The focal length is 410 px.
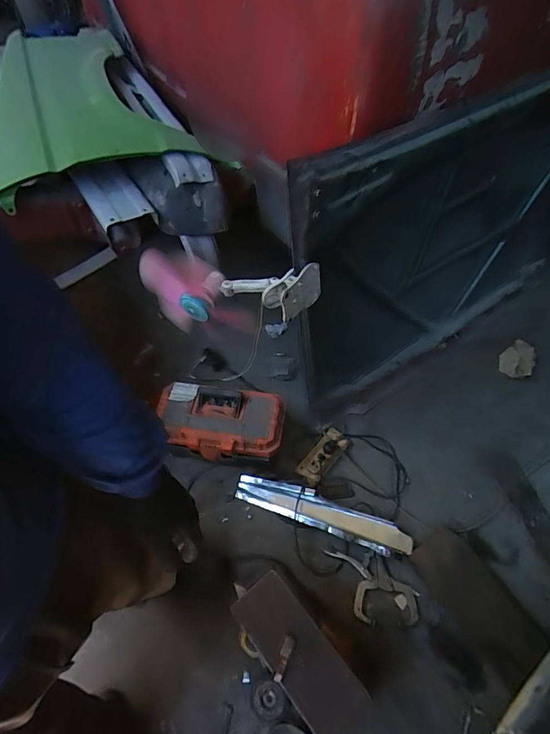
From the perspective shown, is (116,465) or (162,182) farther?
(162,182)

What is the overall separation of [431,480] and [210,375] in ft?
2.702

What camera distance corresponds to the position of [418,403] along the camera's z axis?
58.53 inches

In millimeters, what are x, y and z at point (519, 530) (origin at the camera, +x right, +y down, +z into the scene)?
(714, 477, 1211)

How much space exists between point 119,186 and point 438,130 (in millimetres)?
806

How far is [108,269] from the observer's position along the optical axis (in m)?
1.437

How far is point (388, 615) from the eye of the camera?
1096 millimetres

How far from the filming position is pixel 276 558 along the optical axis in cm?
119.4

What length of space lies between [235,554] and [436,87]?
1.278 metres

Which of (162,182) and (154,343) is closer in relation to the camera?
(162,182)

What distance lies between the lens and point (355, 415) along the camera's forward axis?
4.695 ft

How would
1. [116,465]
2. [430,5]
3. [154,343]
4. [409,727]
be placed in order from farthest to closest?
[154,343], [409,727], [430,5], [116,465]

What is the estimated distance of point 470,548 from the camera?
1.188 metres

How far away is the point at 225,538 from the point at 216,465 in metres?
0.216

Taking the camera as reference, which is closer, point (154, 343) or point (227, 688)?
point (227, 688)

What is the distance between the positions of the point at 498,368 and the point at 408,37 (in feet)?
3.699

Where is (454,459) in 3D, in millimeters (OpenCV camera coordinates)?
(582, 300, 1345)

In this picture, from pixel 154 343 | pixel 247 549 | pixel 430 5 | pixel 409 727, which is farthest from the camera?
pixel 154 343

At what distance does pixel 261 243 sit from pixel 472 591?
124.7cm

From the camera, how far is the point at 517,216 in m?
1.401

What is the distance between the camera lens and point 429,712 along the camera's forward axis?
0.975 metres

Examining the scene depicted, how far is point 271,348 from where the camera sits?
162.9 centimetres

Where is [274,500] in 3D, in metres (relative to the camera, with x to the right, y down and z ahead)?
(-0.003, 0.407, 1.262)
